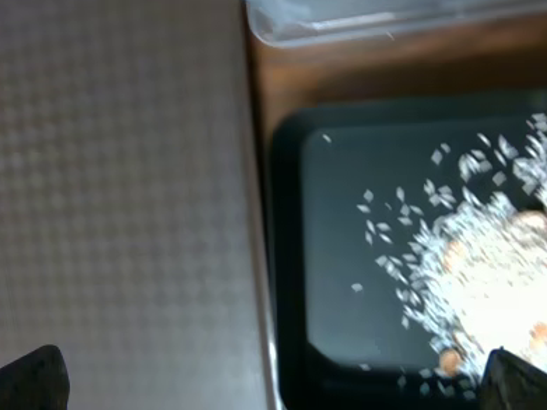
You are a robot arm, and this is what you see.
Robot, how far forward along the gripper's axis is the black tray at x=339, y=330 from your fingertips?
(A) 167 mm
(B) 101 mm
(C) 275 mm
-> A
How far apart sideways are the gripper tips and the black tray at x=339, y=330, and in what direction?
(A) left: 45 mm
(B) right: 45 mm
-> B
